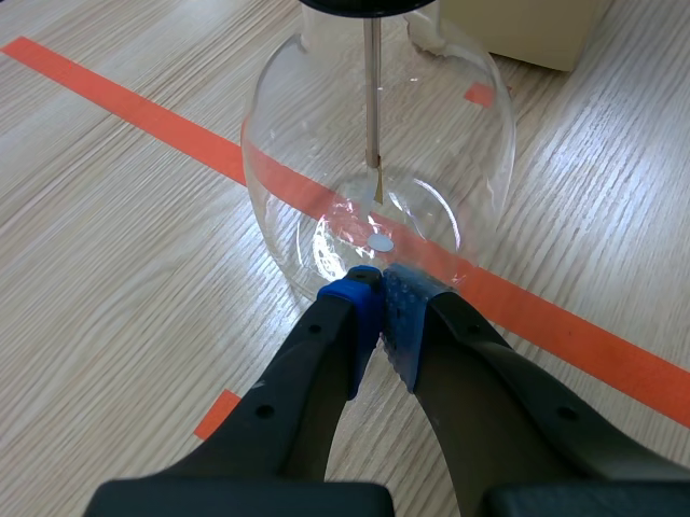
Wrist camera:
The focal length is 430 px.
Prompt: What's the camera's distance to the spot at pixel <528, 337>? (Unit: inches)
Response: 6.6 inches.

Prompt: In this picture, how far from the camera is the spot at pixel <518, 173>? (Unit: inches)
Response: The spot at pixel <518, 173> sits about 8.2 inches away.

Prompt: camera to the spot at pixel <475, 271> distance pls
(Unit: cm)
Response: Depth: 18.5 centimeters.

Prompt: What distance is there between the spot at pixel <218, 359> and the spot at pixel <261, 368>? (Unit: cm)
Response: approx 2.0 centimeters

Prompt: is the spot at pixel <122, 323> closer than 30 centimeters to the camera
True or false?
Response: True

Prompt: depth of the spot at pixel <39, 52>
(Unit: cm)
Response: 30.2 centimeters from the camera.

